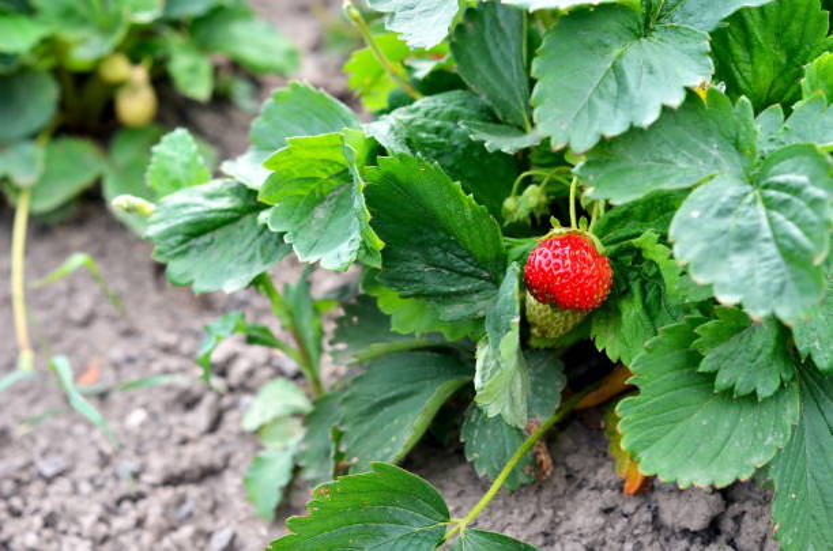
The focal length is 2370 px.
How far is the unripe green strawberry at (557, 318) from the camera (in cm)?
82.7
